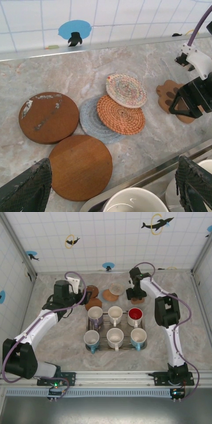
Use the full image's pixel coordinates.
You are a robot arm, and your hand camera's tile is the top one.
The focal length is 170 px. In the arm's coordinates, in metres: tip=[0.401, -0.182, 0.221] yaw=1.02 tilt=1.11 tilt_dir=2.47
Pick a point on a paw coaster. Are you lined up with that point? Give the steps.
Paw coaster: at (165, 92)
Going straight down, the gripper lands at: (82, 205)
Offset right in the picture ≈ 0.183 m
Offset up in the picture ≈ 0.252 m
Picture right, in the arm's axes = (cos(yaw), sin(yaw)) = (cos(1.02), sin(1.02)) = (0.523, 0.852)
Picture up, in the arm's axes = (-sin(yaw), cos(yaw)) = (-0.852, 0.523)
Move = offset right · picture right + offset up · picture up = 0.183 · (0.523, 0.852) + 0.252 · (-0.852, 0.523) = (-0.119, 0.288) m
Target = tip + move = (0.401, -0.182) + (-0.119, 0.288) = (0.282, 0.106) m
Length of the move = √((-0.119)² + 0.288²) = 0.312 m
Lined up (within 0.02 m)? 0.312 ≥ 0.02, so no
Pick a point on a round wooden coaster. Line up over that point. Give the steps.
Round wooden coaster: at (80, 165)
Going straight down, the gripper lands at: (82, 205)
Offset right in the picture ≈ -0.009 m
Offset up in the picture ≈ 0.058 m
Picture right, in the arm's axes = (cos(yaw), sin(yaw)) = (cos(1.02), sin(1.02)) = (0.523, 0.852)
Picture up, in the arm's axes = (-sin(yaw), cos(yaw)) = (-0.852, 0.523)
Move = offset right · picture right + offset up · picture up = -0.009 · (0.523, 0.852) + 0.058 · (-0.852, 0.523) = (-0.054, 0.023) m
Target = tip + move = (0.401, -0.182) + (-0.054, 0.023) = (0.347, -0.159) m
Length of the move = √((-0.054)² + 0.023²) = 0.059 m
Lined up to begin with (within 0.02 m)? 0.059 ≥ 0.02, so no
